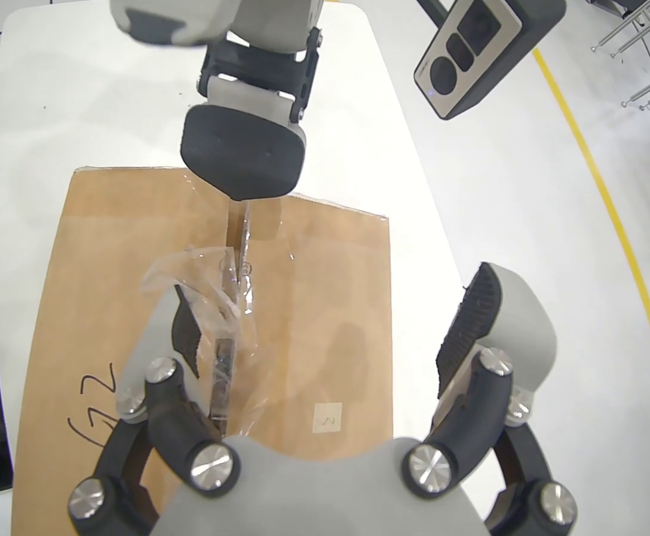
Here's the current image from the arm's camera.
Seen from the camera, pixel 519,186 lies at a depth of 140.3 cm.
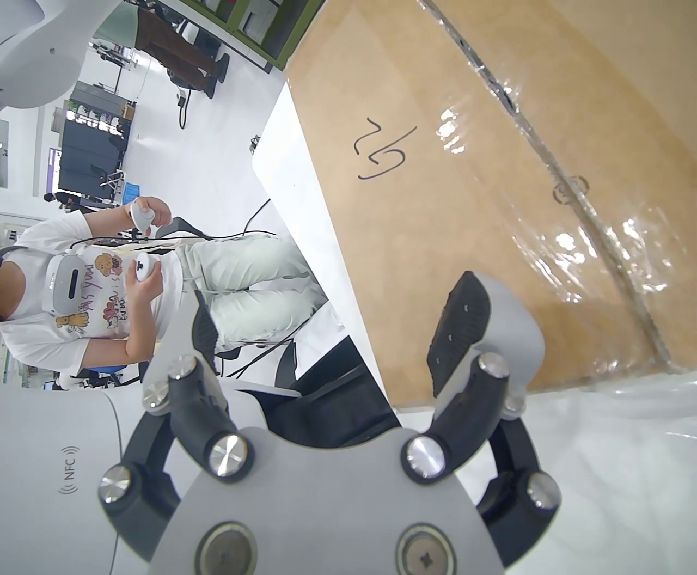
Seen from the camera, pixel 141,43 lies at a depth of 175.5 cm.
